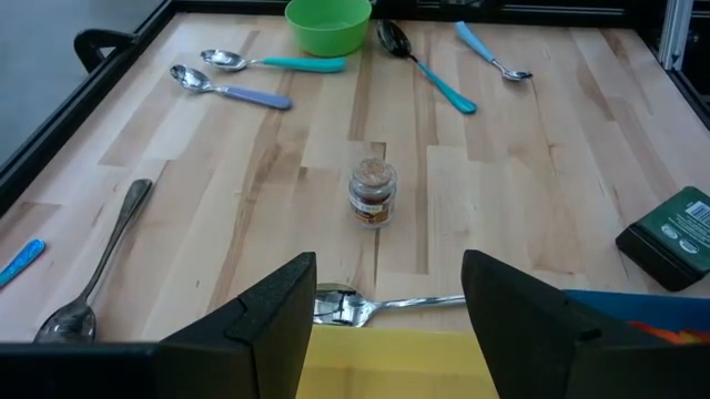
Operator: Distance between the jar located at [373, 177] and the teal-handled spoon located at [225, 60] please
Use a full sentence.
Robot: The distance of the jar located at [373, 177] from the teal-handled spoon located at [225, 60] is about 31.6 cm.
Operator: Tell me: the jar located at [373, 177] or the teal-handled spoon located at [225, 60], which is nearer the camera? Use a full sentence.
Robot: Depth-wise, of the jar located at [373, 177] and the teal-handled spoon located at [225, 60], the nearer is the jar.
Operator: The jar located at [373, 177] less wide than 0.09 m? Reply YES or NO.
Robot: YES
